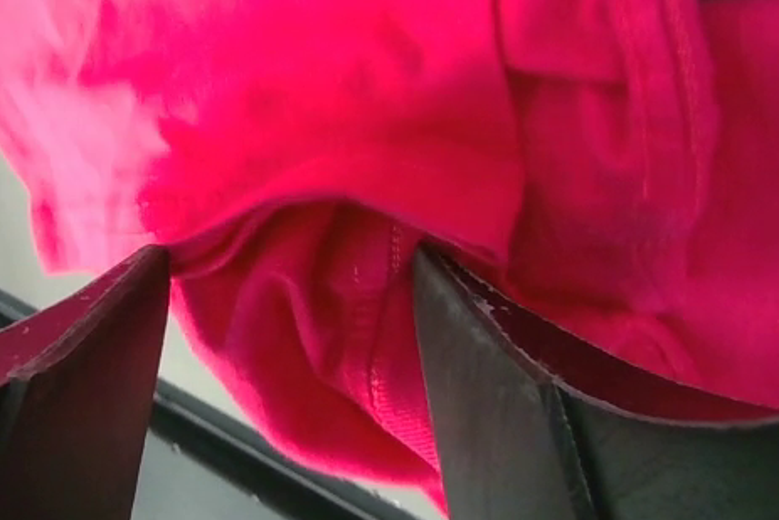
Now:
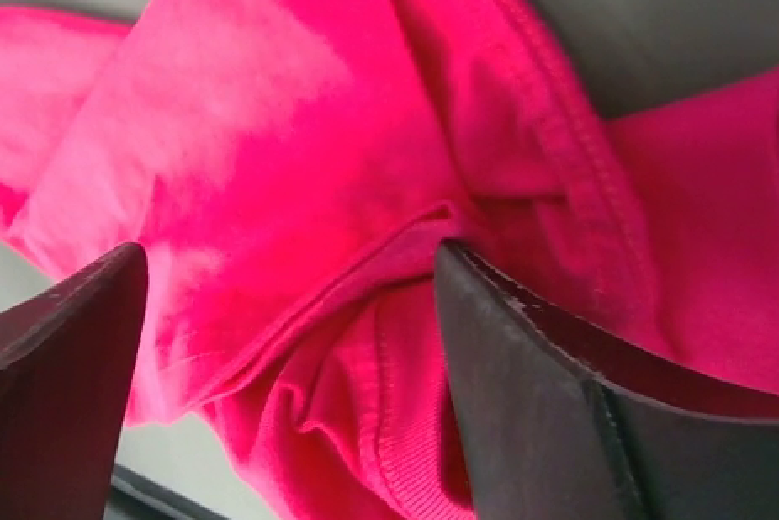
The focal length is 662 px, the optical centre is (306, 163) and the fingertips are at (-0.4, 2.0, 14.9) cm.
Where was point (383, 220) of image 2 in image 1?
[392, 84]
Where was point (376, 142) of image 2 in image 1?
out of view
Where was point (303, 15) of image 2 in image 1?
out of view
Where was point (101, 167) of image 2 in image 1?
out of view
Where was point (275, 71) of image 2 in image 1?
out of view
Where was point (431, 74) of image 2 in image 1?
out of view
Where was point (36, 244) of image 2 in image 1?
out of view
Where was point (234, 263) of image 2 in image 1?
[202, 117]
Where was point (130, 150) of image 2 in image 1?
out of view
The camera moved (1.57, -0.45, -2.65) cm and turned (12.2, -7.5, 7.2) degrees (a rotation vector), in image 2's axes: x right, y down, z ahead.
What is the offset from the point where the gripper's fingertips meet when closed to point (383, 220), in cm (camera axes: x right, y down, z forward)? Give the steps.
Match in image 1: (392, 84)
Lens distortion: small
With the camera's turn undone = (392, 84) rotated by (-12.2, 7.5, -7.2) degrees = (480, 209)
Shift in x = 480 - 383 = 97 px
Pixels from centre = 480 - 306 = 174 px
Depth = (focal length * move right - pixels from centre * move ahead) / shift = (662 * 1.57 - 174 * (-2.65)) / 97 = (1039.34 - (-461.1)) / 97 = 1500.44 / 97 = 15.5 cm
Right of the camera = (x - centre x) * depth / focal length = (383 - 306) * 15.5 / 662 = 1.8 cm
Down from the camera = (y - centre y) * depth / focal length = (220 - 163) * 15.5 / 662 = 1.3 cm
From the fingertips = (right, down, depth) - fingertips = (1.8, 1.3, 15.5) - (-0.4, 2.0, 14.9) = (2.2, -0.7, 0.6) cm
Is that point where the fingertips would close? maybe
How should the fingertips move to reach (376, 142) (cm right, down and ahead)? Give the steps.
Match in image 1: out of view, so can't triangulate
Estimated depth ~ 15.7 cm
Right of the camera = (x - centre x) * depth / focal length = (376 - 306) * 15.7 / 662 = 1.7 cm
Down from the camera = (y - centre y) * depth / focal length = (142 - 163) * 15.7 / 662 = -0.5 cm
From the fingertips = (right, down, depth) - fingertips = (1.7, -0.5, 15.7) - (-0.4, 2.0, 14.9) = (2.1, -2.5, 0.8) cm
Is that point where the fingertips would close? no
